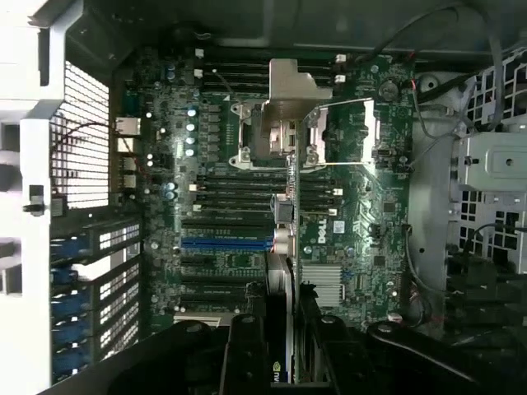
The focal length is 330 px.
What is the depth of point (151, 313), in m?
0.35
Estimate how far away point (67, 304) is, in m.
0.23
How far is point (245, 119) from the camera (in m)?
0.34
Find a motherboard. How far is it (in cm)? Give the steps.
Pixel: (220, 123)
Edges: (125, 190), (408, 190)
Size in pixels = 408 - 125 = 283 px
Physical size ≈ 29.8 cm
Distance from the camera = focal length * physical size / size in pixels = 330 * 29.8 / 283 = 34.7 cm
